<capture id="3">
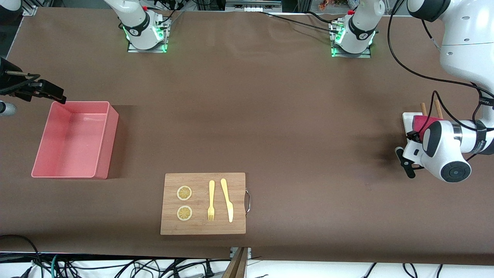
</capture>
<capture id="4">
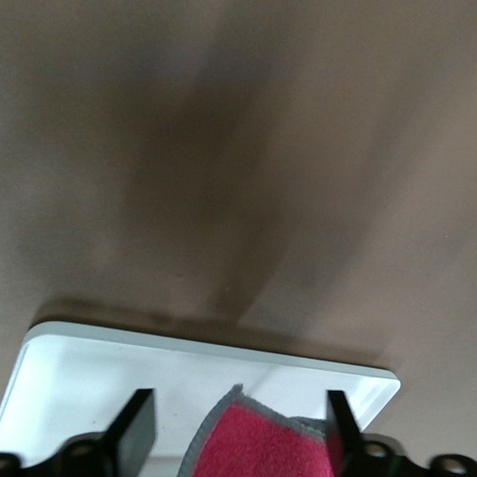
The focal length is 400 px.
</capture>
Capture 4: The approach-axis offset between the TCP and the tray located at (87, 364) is 0.8 inches.
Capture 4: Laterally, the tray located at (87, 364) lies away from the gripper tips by 2.8 inches left.
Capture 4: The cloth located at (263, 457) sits 1.0 inches from the gripper's fingertips.
